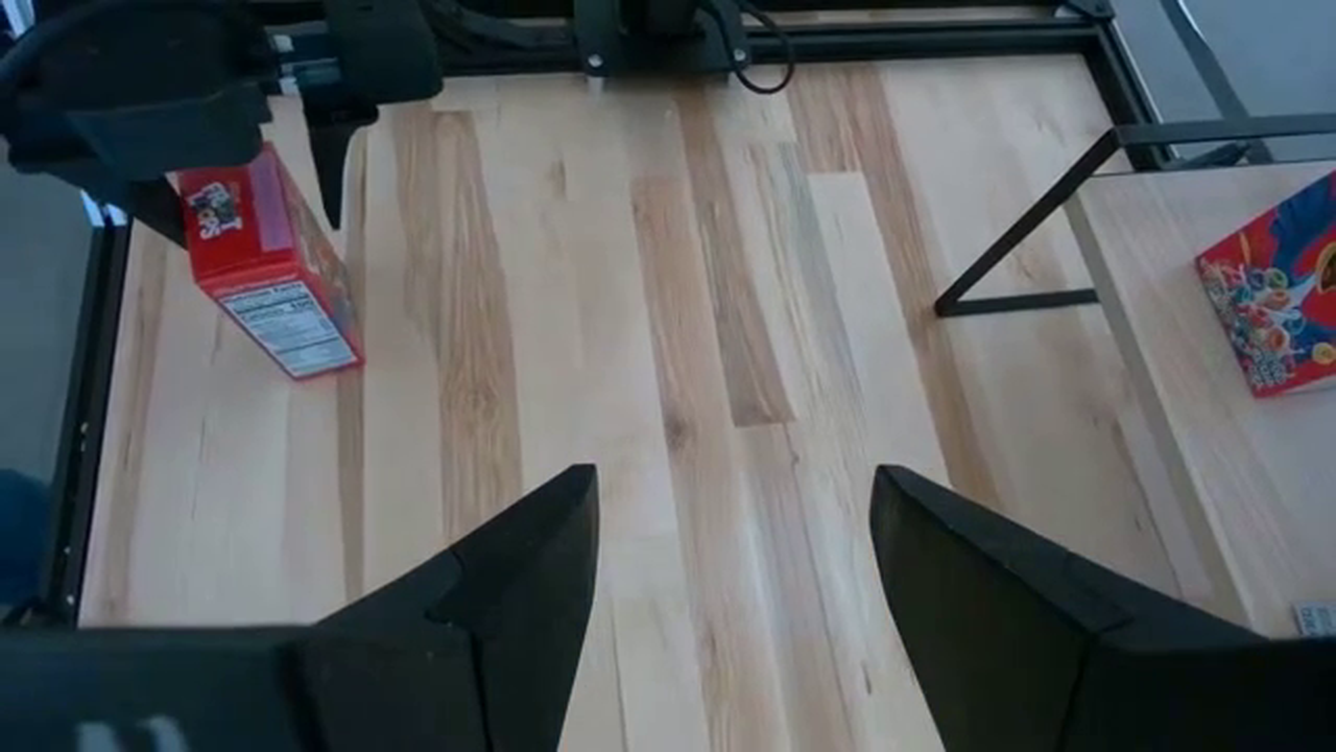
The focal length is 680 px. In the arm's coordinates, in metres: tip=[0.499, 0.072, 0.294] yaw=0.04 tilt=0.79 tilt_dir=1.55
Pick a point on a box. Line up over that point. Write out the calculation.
Box: at (1268, 268)
Spot straight below the gripper: (657, 631)
Gap right in the picture ≈ 0.253 m
Gap up in the picture ≈ 0.137 m
Picture right, in the arm's axes = (cos(yaw), sin(yaw)) = (cos(0.04), sin(0.04)) = (0.999, 0.040)
Picture up, in the arm's axes = (-sin(yaw), cos(yaw)) = (-0.040, 0.999)
Move = gap right * picture right + gap up * picture up = 0.253 * (0.999, 0.040) + 0.137 * (-0.040, 0.999) = (0.247, 0.147) m
New position = tip + move = (0.499, 0.072) + (0.247, 0.147) = (0.746, 0.219) m
Distance to move = sqrt(0.247^2 + 0.147^2) = 0.287 m
Already lined up (within 0.02 m)? 0.287 >= 0.02, so no
